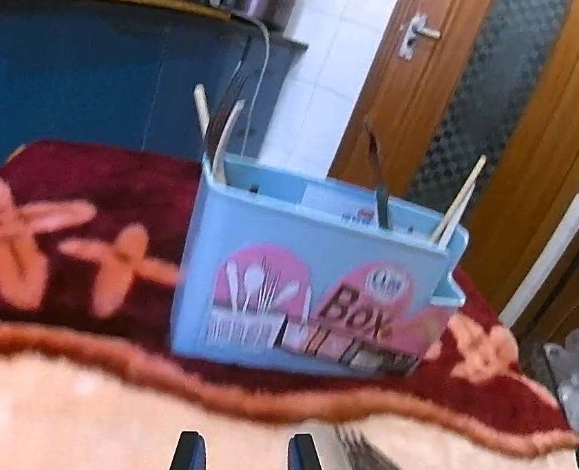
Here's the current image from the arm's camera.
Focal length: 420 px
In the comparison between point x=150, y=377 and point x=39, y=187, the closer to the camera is point x=150, y=377.
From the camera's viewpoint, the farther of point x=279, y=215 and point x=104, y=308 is point x=104, y=308.
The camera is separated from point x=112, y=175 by 41.3cm.
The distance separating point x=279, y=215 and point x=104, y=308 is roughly 13.1cm.
